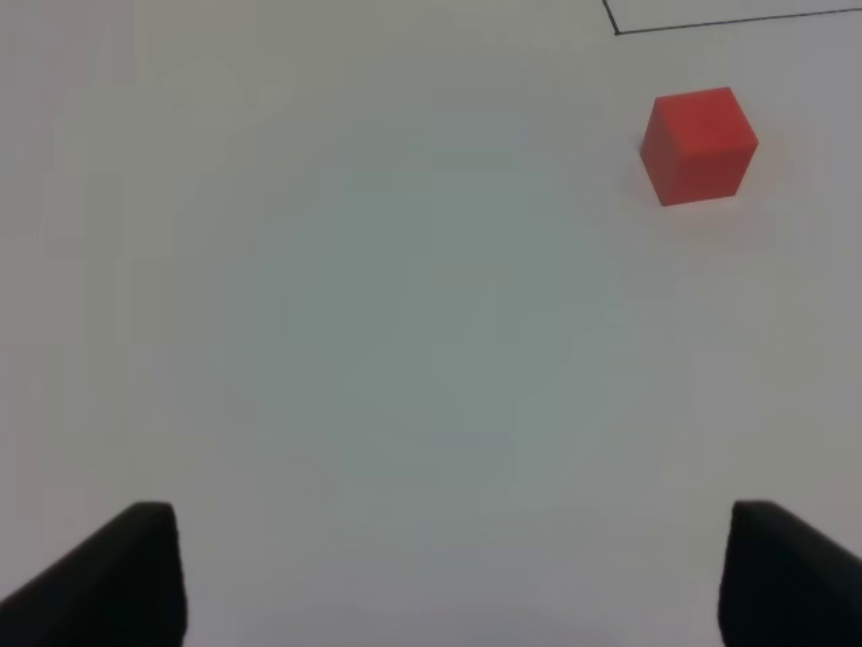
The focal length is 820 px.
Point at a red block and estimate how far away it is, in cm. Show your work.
Pixel: (698, 147)
Opposite edges: (641, 154), (755, 137)
Size in pixels = sqrt((755 - 641)**2 + (154 - 137)**2) = 115 px
Actual size ~ 5.8 cm
Depth = focal length * actual size / size in pixels = 820 * 5.8 / 115 = 41.4 cm
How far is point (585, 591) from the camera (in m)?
0.31
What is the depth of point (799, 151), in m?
0.43
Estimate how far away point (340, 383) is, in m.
0.36
